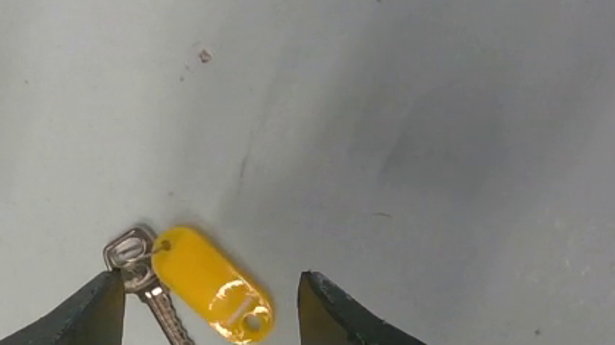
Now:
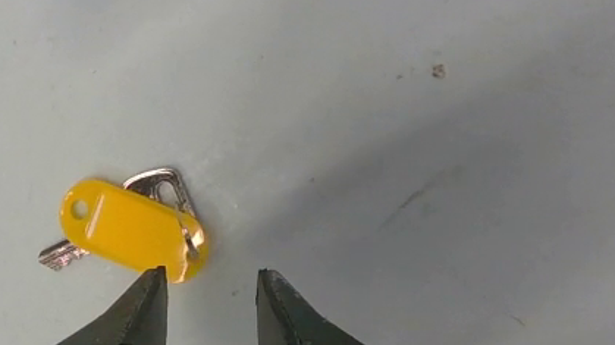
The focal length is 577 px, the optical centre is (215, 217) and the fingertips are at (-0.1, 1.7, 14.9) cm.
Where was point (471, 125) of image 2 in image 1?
[252, 80]
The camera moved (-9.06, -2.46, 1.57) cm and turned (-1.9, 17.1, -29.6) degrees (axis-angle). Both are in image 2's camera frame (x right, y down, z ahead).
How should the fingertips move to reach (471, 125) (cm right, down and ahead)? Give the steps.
Match in image 1: (252, 80)
Lens distortion: small
With the camera's turn undone = (252, 80) rotated by (1.9, -17.1, 29.6) degrees = (155, 52)
Shift in x = 155 − 471 = -316 px
Pixels from centre = 155 − 215 = -60 px
Depth = (focal length × move right − pixels from centre × move ahead) ÷ shift = (577 × (-9.06) − (-60) × 1.57) ÷ (-316) = (-5227.62 − (-94.2)) ÷ (-316) = -5133.42 ÷ (-316) = 16.2 cm
Right of the camera = (x − centre x) × depth ÷ focal length = (471 − 215) × 16.2 ÷ 577 = 7.2 cm
Down from the camera = (y − centre y) × depth ÷ focal length = (125 − 217) × 16.2 ÷ 577 = -2.6 cm
From the fingertips = (right, down, depth) − fingertips = (7.2, -2.6, 16.2) − (-0.1, 1.7, 14.9) = (7.3, -4.3, 1.3) cm
Between the fingers? no
